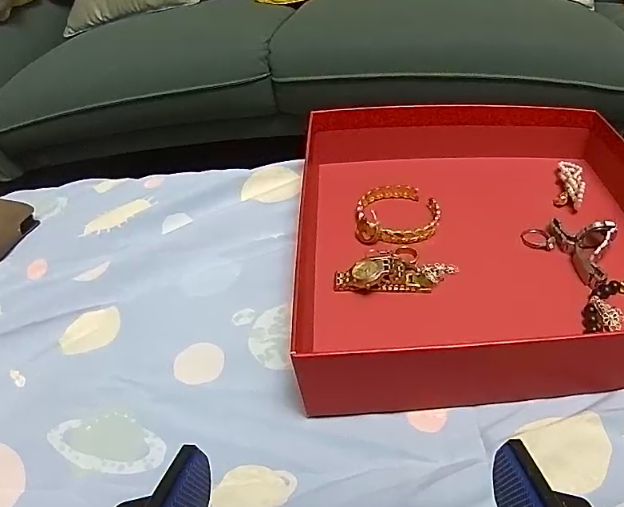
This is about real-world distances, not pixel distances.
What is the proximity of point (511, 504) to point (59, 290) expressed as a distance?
32.9 cm

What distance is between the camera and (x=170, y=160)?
3.877ft

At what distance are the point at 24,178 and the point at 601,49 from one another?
4.445 ft

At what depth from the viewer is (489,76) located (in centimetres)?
78.4

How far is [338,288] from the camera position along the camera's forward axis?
28.9cm

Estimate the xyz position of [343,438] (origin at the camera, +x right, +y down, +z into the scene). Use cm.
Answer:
(1.4, 8.6, 21.8)

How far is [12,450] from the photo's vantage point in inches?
9.01

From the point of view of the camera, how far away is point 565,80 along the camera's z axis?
760 millimetres

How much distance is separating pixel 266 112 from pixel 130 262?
653 mm

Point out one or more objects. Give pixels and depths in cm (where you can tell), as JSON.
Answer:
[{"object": "dark bead bracelet", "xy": [619, 307]}, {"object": "gold watch", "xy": [392, 275], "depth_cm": 28.3}, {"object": "gold bangle", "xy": [397, 219]}, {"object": "green sofa", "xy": [432, 56], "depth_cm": 79.3}, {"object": "red box", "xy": [511, 379], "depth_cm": 20.5}, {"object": "pearl clip", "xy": [569, 183], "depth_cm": 33.4}]

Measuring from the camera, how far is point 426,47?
2.607 feet

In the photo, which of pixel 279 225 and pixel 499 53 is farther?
pixel 499 53

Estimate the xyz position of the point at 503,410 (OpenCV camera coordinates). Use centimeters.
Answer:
(9.2, 7.4, 21.6)

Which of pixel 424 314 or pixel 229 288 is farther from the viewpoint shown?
pixel 229 288

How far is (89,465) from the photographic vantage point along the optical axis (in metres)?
0.22

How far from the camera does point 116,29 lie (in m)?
1.03

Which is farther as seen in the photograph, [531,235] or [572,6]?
[572,6]

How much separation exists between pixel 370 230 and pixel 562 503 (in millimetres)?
254
